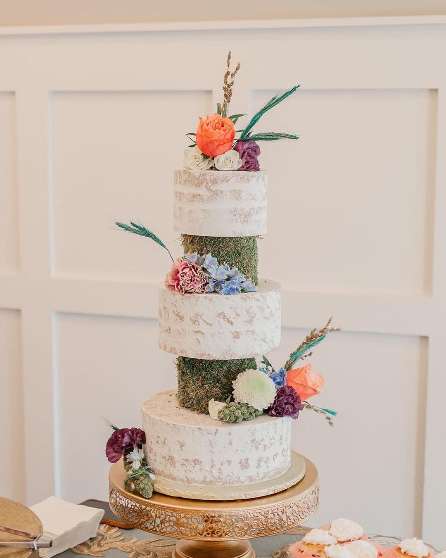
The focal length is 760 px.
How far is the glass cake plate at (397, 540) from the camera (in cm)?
163.1
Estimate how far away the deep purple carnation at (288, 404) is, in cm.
152.7
